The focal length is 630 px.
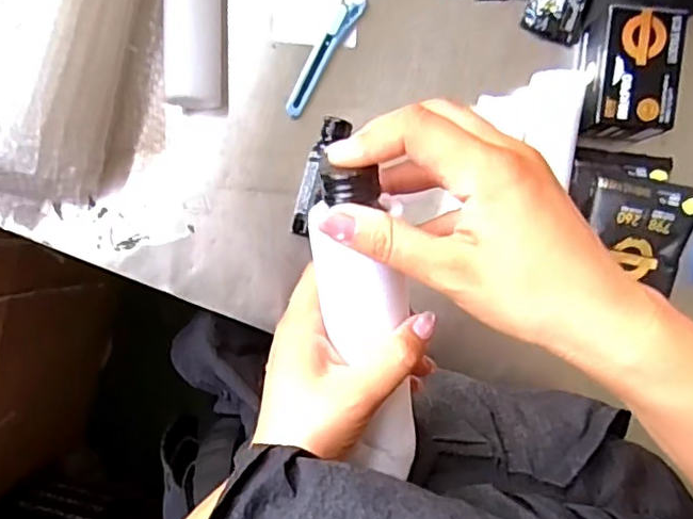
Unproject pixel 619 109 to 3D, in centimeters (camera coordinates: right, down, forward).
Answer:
(22.9, -12.5, 57.0)

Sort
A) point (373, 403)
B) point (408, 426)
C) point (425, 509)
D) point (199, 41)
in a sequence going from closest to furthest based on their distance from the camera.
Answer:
point (425, 509)
point (373, 403)
point (408, 426)
point (199, 41)

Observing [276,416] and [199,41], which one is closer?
[276,416]

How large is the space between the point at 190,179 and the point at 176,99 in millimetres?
72

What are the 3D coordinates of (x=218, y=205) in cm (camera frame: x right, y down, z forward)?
(-12.3, -5.0, 59.5)

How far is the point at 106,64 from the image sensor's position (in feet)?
1.775

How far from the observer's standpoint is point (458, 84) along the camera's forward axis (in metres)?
0.616

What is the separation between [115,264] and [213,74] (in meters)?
0.199

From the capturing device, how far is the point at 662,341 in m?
0.258

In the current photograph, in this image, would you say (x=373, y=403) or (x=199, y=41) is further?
(x=199, y=41)

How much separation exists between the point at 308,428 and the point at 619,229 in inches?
15.83

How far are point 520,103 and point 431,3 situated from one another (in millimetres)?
127

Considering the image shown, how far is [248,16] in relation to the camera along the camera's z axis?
606mm

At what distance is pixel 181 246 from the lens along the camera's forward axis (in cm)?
59.4

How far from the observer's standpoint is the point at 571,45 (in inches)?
24.62

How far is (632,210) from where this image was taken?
581mm

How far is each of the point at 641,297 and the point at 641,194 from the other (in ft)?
1.164

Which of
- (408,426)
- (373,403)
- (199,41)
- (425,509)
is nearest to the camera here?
(425,509)

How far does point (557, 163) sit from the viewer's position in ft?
1.924

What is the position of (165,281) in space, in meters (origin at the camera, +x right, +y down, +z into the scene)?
(-0.174, 0.023, 0.593)

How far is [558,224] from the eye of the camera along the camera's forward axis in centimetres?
26.1

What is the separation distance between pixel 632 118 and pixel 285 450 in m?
0.450

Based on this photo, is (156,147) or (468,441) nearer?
(468,441)
